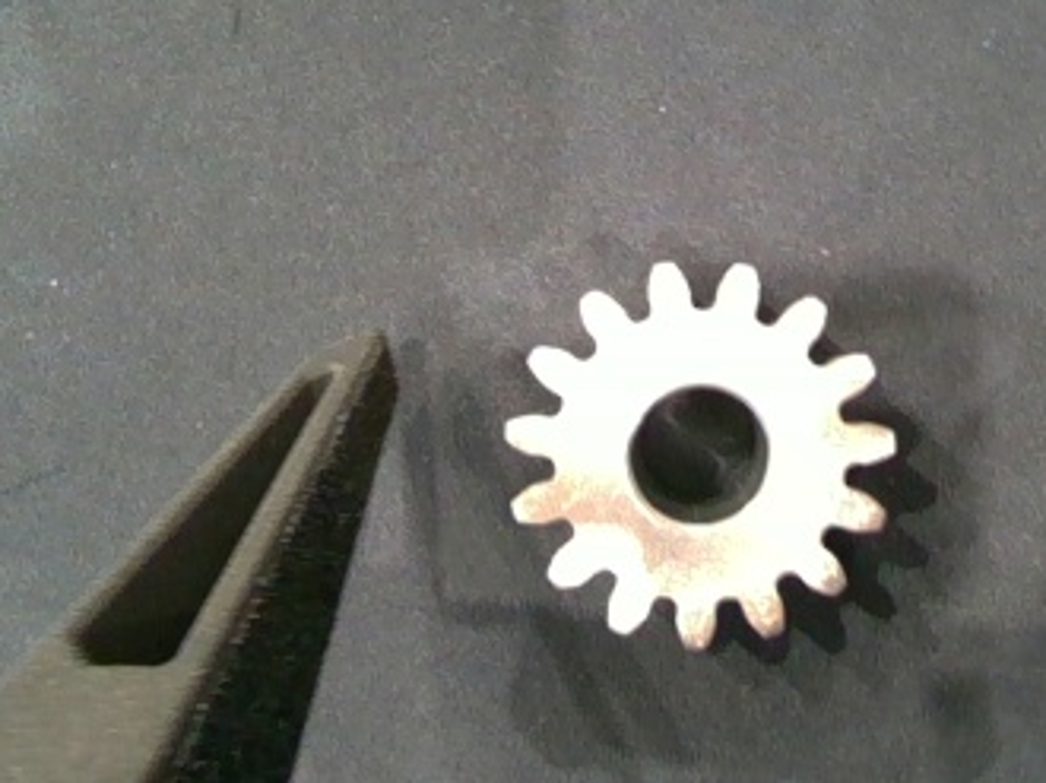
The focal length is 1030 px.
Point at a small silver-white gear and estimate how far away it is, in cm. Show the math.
Pixel: (698, 562)
Opposite edges: (680, 271), (720, 602)
Apparent size = √((720 - 680)² + (602 - 271)²) = 333 px
Physical size ≈ 3.6 cm
Depth = focal length × physical size / apparent size = 1030 × 3.6 / 333 = 11.1 cm
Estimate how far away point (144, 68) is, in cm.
13.8
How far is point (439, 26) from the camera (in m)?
0.138
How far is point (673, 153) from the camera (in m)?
0.138
